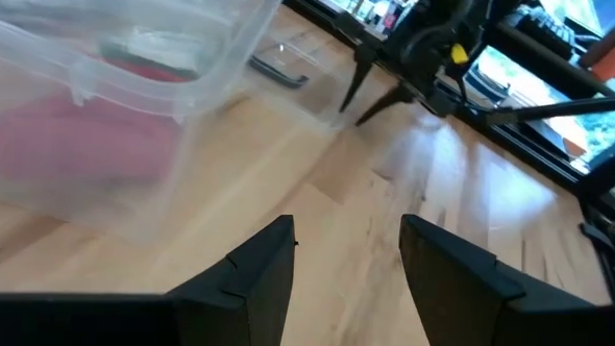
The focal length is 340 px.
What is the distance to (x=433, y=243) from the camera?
0.267 feet

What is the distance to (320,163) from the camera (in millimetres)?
390

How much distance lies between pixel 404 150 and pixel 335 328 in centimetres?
29.2

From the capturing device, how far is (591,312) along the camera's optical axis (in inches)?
1.55

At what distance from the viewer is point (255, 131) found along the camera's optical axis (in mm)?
382

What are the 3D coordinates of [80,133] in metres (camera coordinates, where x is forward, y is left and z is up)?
(0.287, 0.195, 0.034)

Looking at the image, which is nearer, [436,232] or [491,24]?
[436,232]

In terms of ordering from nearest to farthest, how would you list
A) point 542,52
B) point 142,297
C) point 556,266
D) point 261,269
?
point 142,297, point 261,269, point 556,266, point 542,52

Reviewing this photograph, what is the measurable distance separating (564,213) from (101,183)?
25.78 inches

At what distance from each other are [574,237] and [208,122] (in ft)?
1.83

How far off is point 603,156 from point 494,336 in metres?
0.74

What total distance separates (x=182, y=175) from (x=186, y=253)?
3.05 inches

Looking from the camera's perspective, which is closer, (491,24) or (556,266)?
(556,266)

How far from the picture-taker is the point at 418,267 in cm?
8.8

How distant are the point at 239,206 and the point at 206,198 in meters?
0.03

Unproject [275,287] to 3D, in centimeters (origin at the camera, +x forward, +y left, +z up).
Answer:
(7.9, 0.7, -2.7)

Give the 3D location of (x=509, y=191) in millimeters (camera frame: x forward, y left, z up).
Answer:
(528, -318, -29)

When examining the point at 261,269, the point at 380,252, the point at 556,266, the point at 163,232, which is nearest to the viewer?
the point at 261,269

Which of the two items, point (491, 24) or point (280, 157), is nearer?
point (280, 157)

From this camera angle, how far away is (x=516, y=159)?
2.034 feet

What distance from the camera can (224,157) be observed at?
1.100ft

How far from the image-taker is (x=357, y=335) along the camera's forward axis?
0.881 ft

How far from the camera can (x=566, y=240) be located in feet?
1.63
